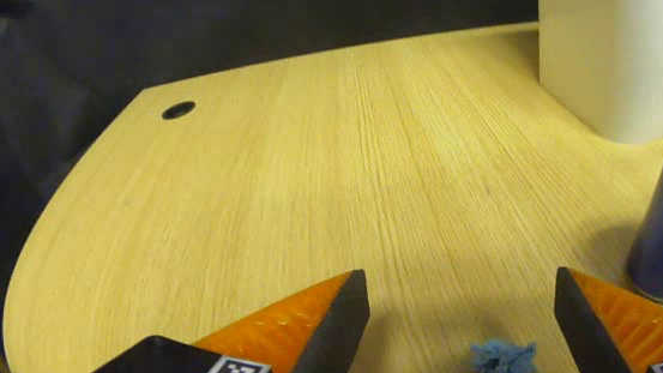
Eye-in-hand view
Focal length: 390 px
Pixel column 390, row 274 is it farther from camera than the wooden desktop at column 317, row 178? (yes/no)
no
